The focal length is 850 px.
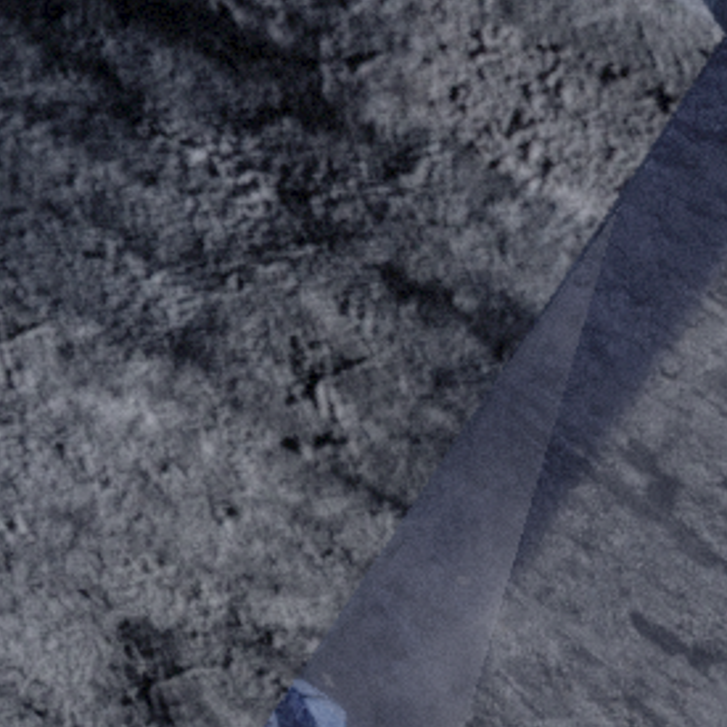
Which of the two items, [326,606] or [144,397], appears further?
[326,606]

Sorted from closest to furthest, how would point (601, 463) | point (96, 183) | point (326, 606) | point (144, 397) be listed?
1. point (96, 183)
2. point (144, 397)
3. point (326, 606)
4. point (601, 463)

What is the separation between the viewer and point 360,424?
2.50ft

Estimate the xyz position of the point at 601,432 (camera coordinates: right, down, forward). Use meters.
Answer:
(1.06, 0.31, 4.14)

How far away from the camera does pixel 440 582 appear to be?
4.34 meters

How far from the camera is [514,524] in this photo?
4.24 meters

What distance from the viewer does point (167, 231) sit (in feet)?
2.32

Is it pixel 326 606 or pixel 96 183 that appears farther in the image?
pixel 326 606

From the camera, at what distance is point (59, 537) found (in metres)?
0.75

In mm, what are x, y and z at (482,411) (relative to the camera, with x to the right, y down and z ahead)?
(546, 222, 4267)

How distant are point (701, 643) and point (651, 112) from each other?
12.0 ft

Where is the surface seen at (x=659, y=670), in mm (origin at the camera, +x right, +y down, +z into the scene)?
(1242, 1318, 3961)

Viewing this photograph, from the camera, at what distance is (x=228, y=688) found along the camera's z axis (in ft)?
2.64

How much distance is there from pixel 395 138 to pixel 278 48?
122 mm

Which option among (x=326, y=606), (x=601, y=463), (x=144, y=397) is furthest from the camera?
(x=601, y=463)

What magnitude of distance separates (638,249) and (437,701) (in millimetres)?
2366

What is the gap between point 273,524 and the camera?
0.77 metres

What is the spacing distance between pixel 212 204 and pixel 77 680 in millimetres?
466

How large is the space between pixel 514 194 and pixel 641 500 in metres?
3.57

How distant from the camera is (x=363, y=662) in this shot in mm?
4435

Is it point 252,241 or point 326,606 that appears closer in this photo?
point 252,241

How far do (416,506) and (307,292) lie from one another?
11.8ft

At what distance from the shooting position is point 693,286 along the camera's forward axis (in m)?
4.07
